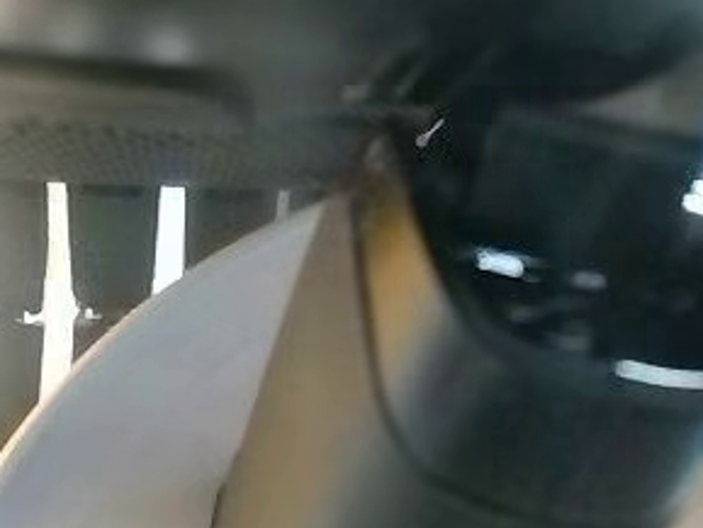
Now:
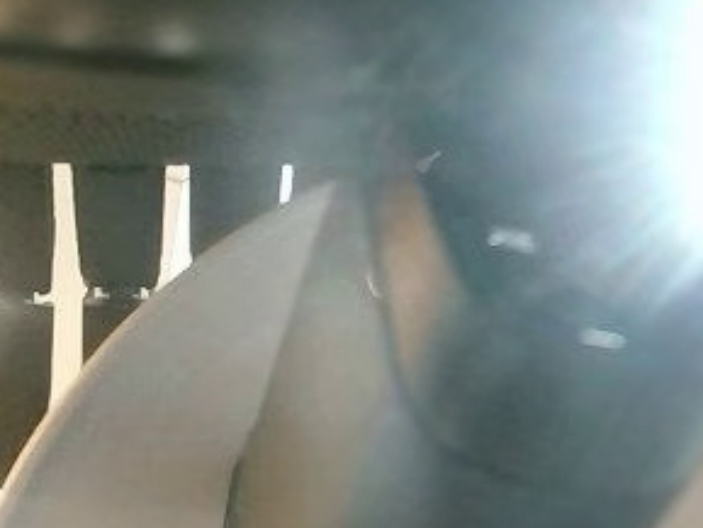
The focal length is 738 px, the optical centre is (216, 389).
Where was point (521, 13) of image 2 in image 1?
moved
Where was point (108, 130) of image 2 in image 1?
on the gripper
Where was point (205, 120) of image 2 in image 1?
on the gripper
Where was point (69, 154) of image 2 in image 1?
on the gripper
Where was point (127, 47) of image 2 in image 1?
on the gripper
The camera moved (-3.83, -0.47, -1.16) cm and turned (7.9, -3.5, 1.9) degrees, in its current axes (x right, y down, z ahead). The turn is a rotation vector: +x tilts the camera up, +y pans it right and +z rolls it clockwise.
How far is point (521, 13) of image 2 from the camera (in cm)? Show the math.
In image 1: it moved, so can't triangulate
Estimated depth ≈ 6.2 cm
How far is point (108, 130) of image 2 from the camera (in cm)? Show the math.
In image 1: it moves with the camera, so can't triangulate
Estimated depth ≈ 7.6 cm
